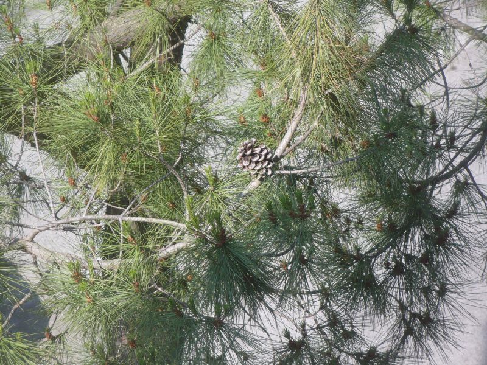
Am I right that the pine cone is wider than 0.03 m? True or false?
True.

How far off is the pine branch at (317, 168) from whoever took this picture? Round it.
1.6 m.

